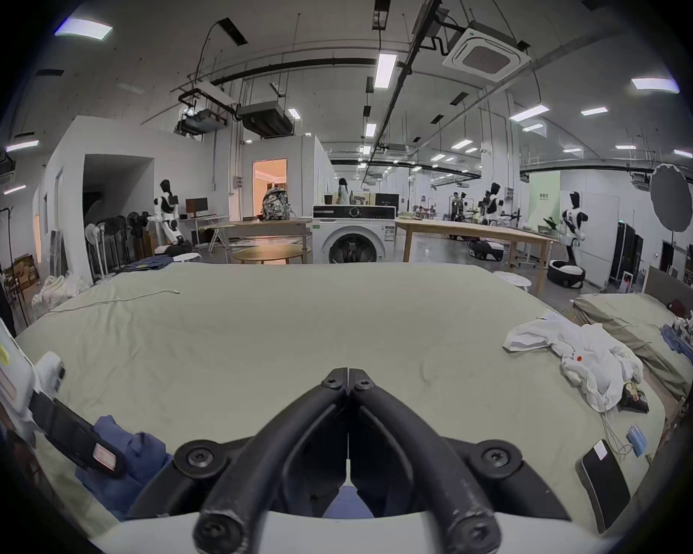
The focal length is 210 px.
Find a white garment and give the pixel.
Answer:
(579, 355)

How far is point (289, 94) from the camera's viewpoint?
18.049 ft

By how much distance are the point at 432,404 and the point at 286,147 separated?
7022 mm

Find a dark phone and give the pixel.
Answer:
[604, 484]

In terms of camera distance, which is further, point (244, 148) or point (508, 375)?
point (244, 148)

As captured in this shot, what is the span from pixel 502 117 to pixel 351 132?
18.923 feet

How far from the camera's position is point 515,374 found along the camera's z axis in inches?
11.46

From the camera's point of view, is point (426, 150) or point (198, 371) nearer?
point (198, 371)

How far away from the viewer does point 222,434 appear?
0.672 ft

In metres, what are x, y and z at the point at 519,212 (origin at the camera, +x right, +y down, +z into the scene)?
(4.981, -1.860, 4.663)

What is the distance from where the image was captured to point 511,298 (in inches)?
24.14

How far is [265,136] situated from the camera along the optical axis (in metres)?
5.266

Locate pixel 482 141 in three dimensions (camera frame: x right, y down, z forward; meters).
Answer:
(4.319, -4.326, 4.987)

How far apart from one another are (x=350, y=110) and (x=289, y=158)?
12.837 feet

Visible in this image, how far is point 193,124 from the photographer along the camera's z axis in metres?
3.690

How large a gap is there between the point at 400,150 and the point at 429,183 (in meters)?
1.763

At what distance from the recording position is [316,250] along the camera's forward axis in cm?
153.0

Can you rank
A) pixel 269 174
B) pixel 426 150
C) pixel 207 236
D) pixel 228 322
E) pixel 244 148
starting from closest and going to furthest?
pixel 228 322
pixel 207 236
pixel 244 148
pixel 269 174
pixel 426 150

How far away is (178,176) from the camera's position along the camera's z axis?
395.3 cm
